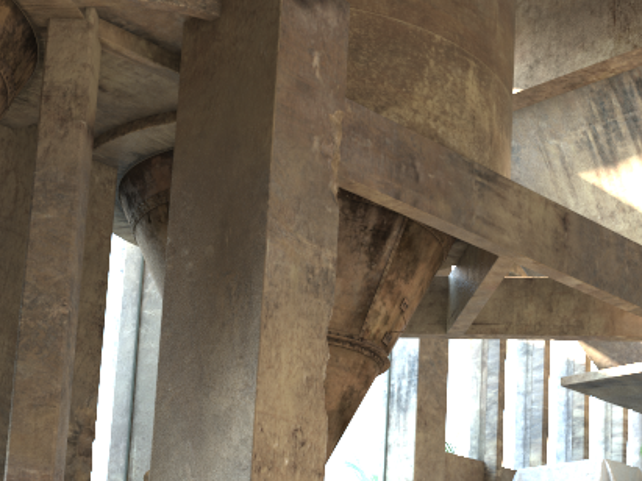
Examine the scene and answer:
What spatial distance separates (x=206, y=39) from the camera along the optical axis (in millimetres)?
10205

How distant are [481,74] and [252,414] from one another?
5.08m

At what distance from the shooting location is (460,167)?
39.4ft

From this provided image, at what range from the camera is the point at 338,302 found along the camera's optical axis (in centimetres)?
1225

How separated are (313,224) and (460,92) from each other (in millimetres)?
3414

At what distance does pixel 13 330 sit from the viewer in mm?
11724

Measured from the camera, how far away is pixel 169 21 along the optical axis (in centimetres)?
1050

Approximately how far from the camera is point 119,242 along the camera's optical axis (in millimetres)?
51053

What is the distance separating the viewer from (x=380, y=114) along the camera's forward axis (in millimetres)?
11439

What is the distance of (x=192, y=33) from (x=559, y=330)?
19.6ft

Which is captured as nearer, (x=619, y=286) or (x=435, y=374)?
(x=619, y=286)

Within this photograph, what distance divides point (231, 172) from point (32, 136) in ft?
11.0

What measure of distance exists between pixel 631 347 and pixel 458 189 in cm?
709

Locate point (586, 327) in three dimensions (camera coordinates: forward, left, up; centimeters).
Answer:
(1457, -283, -90)

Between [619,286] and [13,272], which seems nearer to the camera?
[13,272]

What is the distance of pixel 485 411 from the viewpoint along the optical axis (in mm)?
18400

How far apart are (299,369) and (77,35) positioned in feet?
9.92

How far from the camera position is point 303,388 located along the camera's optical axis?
9010mm

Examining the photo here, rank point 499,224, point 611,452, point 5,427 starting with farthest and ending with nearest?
1. point 611,452
2. point 499,224
3. point 5,427

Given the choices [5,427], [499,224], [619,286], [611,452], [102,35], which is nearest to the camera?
[102,35]

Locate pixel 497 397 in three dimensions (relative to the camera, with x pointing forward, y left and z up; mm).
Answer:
(18309, -2364, -2081)

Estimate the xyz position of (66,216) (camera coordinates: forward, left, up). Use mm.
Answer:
(9845, 1749, 143)
